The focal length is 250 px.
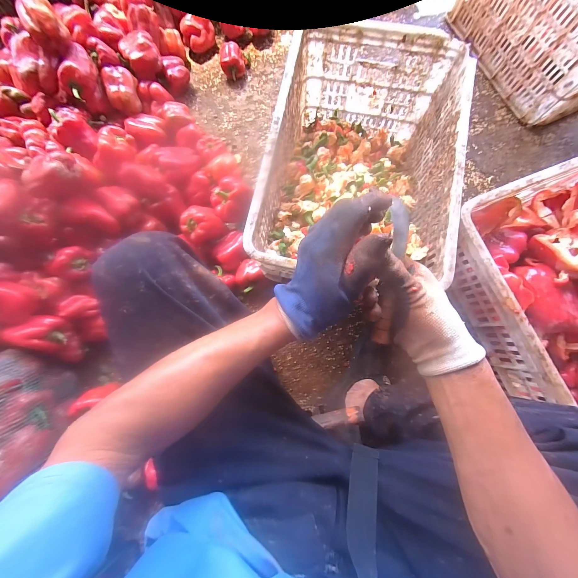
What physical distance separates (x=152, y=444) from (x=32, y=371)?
0.610 meters

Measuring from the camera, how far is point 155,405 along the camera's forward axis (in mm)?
239

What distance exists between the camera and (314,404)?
0.632m

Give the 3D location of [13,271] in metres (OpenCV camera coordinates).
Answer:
(-0.747, -0.047, 0.677)

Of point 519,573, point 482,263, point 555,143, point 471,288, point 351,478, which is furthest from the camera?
point 555,143

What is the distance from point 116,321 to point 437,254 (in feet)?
1.648

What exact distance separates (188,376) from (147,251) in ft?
0.479

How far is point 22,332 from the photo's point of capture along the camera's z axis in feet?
1.949

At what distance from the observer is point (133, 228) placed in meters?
0.668

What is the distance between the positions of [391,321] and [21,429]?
32.45 inches

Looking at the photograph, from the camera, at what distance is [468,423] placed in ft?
0.836

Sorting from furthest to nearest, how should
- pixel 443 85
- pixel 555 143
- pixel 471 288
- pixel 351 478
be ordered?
1. pixel 555 143
2. pixel 443 85
3. pixel 471 288
4. pixel 351 478

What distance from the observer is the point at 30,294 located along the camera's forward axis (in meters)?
0.650

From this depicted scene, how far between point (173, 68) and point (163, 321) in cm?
87.9

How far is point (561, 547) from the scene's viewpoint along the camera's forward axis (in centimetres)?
20.8

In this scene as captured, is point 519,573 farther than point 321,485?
No

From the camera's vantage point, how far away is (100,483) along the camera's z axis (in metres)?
0.191

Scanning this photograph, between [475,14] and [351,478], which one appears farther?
[475,14]

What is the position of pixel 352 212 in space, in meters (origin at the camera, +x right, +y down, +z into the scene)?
(0.061, -0.074, 0.242)

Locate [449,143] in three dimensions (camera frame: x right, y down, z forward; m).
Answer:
(0.306, -0.278, 0.475)

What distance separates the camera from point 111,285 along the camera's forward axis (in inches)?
10.99

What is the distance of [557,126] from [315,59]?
72.9 centimetres

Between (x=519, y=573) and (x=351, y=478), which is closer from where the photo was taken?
(x=519, y=573)
